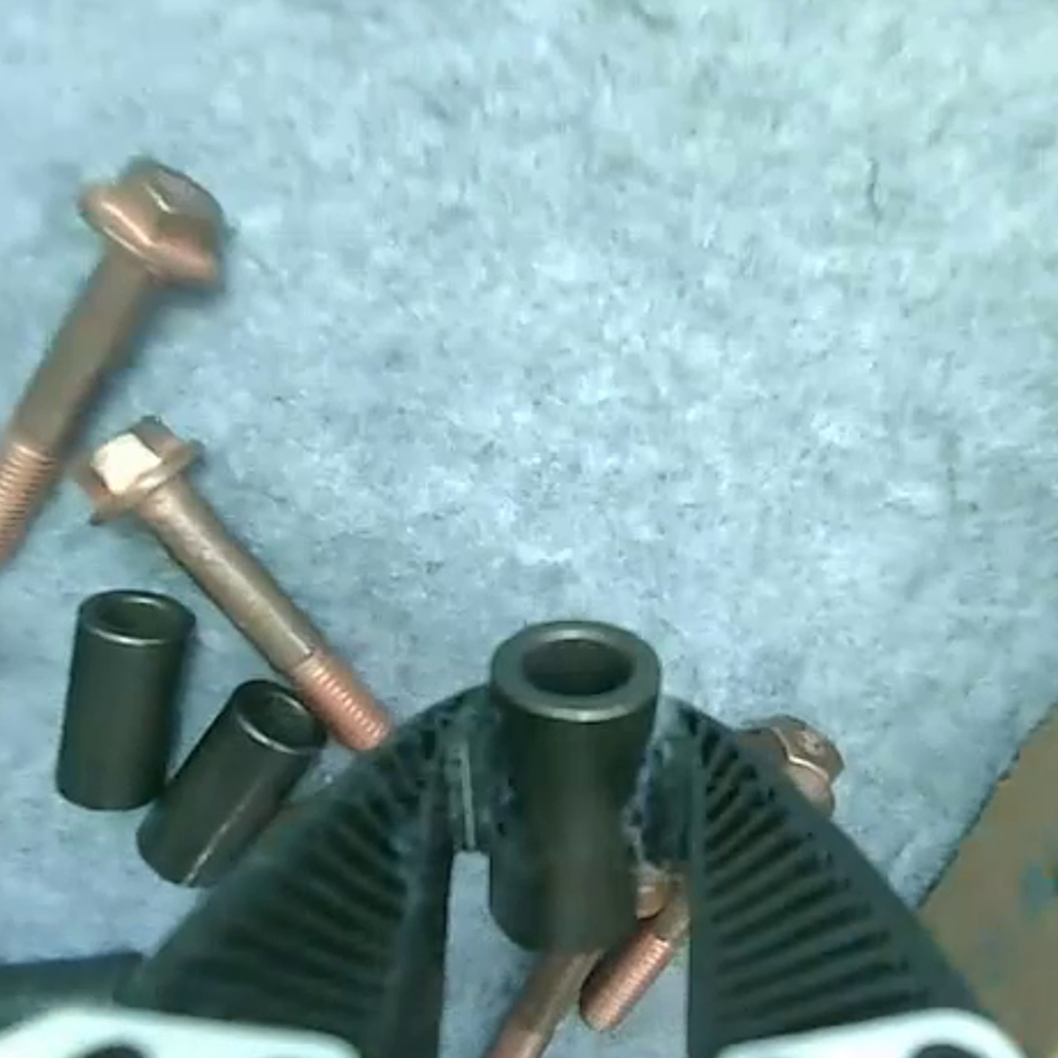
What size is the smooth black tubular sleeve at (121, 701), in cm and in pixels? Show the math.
True size: about 3.8 cm
Opposite edges: (103, 808), (141, 591)
Size in the image = sqrt((141 - 103)^2 + (808 - 591)^2) = 220 px
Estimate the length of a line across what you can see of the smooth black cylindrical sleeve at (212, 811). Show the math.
True size: about 3.8 cm
Opposite edges: (166, 877), (294, 697)
Size in the image = sqrt((294 - 166)^2 + (877 - 697)^2) = 221 px
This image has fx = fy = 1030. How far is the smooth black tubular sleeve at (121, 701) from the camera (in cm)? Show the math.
Distance from the camera = focal length * true size / size in the image = 1030 * 3.8 / 220 = 17.8 cm
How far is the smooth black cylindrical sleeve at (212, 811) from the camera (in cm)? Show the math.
Distance from the camera = focal length * true size / size in the image = 1030 * 3.8 / 221 = 17.7 cm
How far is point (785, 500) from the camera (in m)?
0.17
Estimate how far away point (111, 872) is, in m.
0.20
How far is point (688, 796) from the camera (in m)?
0.11
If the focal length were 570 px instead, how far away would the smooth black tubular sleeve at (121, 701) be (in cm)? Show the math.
Distance from the camera = focal length * true size / size in the image = 570 * 3.8 / 220 = 9.8 cm
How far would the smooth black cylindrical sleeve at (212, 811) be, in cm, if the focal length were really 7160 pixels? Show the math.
Distance from the camera = focal length * true size / size in the image = 7160 * 3.8 / 221 = 123.1 cm
